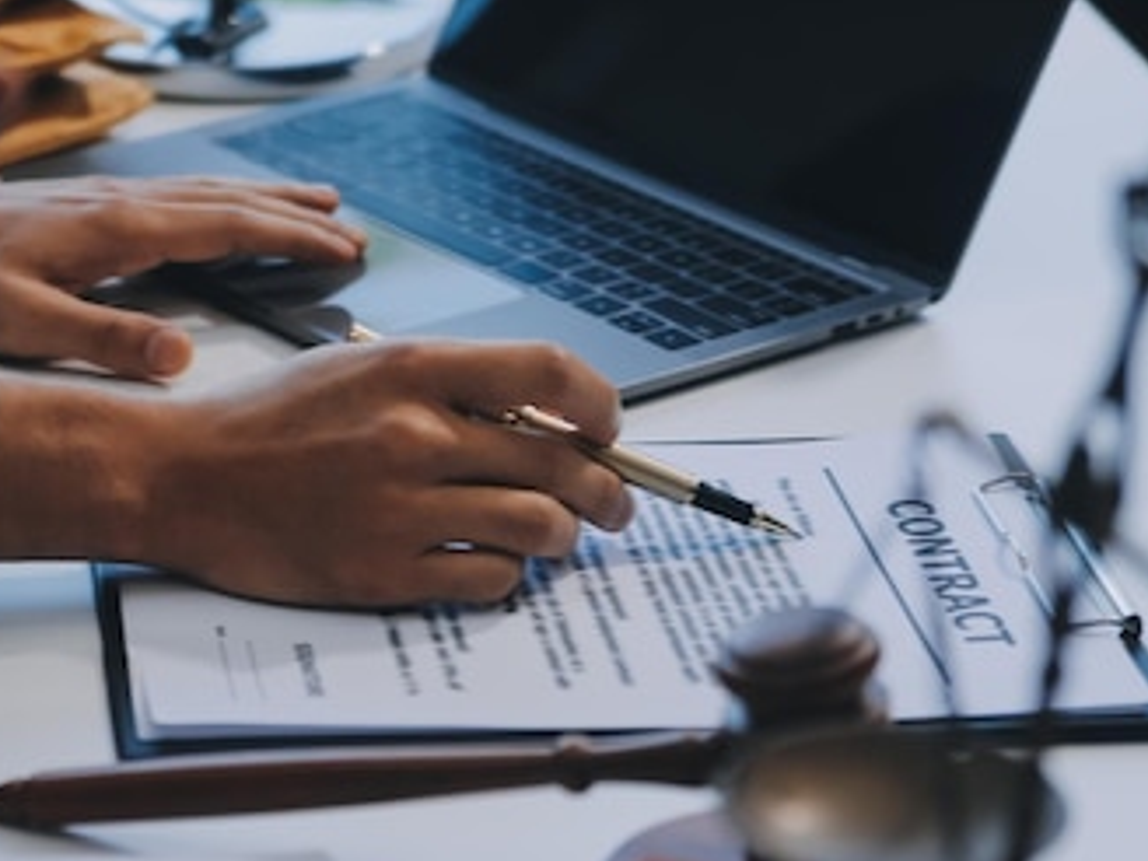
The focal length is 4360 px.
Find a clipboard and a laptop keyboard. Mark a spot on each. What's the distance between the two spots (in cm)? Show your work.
Clipboard: at (995, 509), depth ≈ 125.3 cm
Laptop keyboard: at (544, 222), depth ≈ 146.6 cm
Difference in the image plane ≈ 16.0 cm
Depth difference = 146.6 - 125.3 = 21.3 cm
Total distance = sqrt(difference in the image plane^2 + depth difference^2) = sqrt(16.0^2 + 21.3^2) = 26.6 cm
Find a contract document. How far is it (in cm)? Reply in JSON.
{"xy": [670, 614], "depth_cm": 119.9}
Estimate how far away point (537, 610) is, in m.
1.205
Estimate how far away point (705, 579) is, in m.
1.219
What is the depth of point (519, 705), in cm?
115.0
